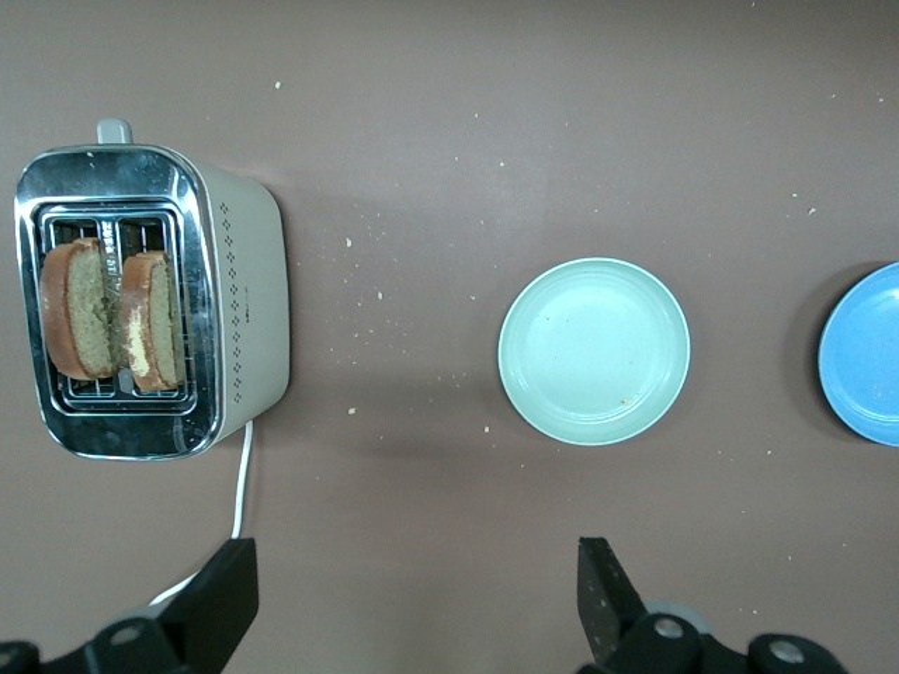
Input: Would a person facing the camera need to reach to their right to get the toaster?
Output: yes
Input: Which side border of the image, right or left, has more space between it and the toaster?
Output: right
